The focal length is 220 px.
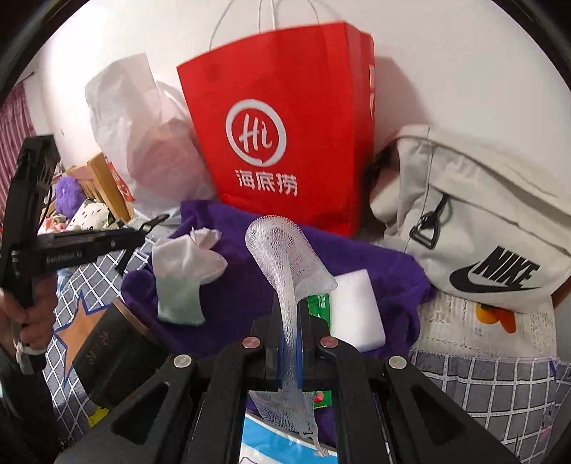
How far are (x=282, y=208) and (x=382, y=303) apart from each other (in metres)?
0.173

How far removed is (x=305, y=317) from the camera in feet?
0.304

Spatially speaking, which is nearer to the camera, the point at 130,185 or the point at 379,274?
the point at 379,274

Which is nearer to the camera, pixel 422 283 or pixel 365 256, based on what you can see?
pixel 422 283

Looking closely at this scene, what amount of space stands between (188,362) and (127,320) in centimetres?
18.9

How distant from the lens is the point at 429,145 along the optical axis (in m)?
0.167

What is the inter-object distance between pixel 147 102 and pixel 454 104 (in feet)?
1.429

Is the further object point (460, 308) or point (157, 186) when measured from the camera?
point (157, 186)

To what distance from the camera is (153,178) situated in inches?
11.48

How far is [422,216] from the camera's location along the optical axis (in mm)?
207

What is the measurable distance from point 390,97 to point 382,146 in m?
0.076

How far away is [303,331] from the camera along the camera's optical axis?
0.083 metres

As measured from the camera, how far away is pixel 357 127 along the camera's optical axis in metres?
0.190

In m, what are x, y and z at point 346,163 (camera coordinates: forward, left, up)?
(0.211, -0.058, 0.081)

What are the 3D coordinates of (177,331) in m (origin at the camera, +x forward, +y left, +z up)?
(0.223, 0.134, -0.106)

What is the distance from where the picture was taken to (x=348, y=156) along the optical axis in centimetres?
20.4

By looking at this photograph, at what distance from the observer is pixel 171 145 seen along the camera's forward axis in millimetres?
298

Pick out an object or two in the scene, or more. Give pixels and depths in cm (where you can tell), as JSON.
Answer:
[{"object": "purple cloth", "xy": [375, 281]}, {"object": "pale backpack", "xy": [481, 221]}, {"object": "white sponge block", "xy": [353, 310], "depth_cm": 19.3}, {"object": "white sock", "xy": [186, 281], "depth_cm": 23.8}, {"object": "white mesh sleeve", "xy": [285, 250]}]
